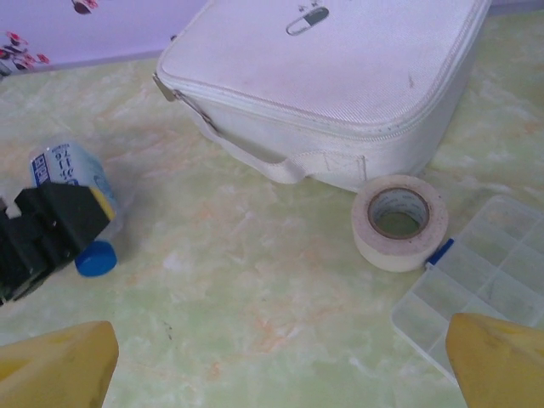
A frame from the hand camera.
Operator: If the robot's other arm moved the white zip case @ (337, 93) into line with this gripper, toward which side of the image would it move it? Format: JSON
Robot: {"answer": "left"}
Operator: The bottle left of gripper? Format: JSON
Robot: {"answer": true}
Operator: What lateral direction should the gripper take to retreat from the blue cap @ (97, 259)? Format: JSON
Robot: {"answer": "right"}
